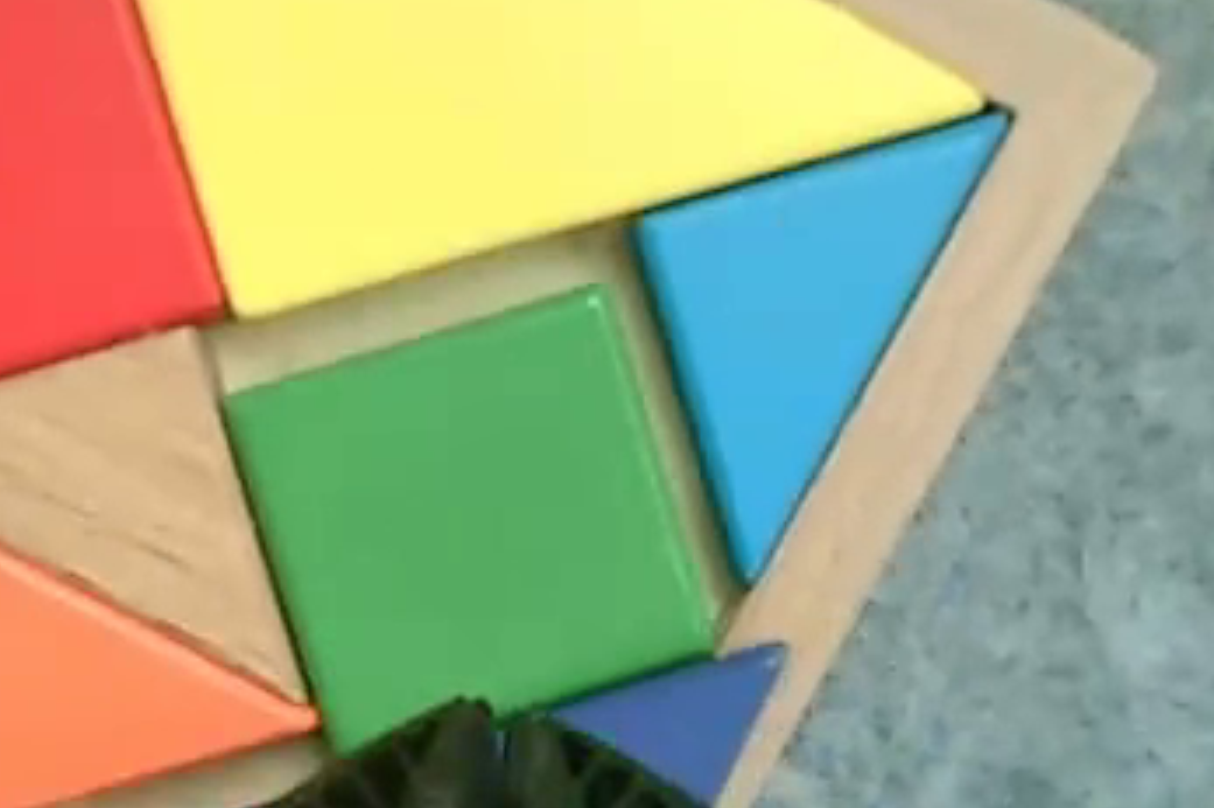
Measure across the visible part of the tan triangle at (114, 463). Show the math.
Actual size ~ 2.4 cm
Opposite edges: (58, 571), (184, 330)
Size in the image = sqrt((184 - 58)**2 + (571 - 330)**2) = 272 px
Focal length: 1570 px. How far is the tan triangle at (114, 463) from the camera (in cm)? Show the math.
Depth = focal length * actual size / size in the image = 1570 * 2.4 / 272 = 13.9 cm
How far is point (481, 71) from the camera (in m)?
0.136
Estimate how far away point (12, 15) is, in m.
0.133
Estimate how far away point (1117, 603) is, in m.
0.151
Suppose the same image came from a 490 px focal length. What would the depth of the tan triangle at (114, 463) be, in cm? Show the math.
Depth = focal length * actual size / size in the image = 490 * 2.4 / 272 = 4.3 cm
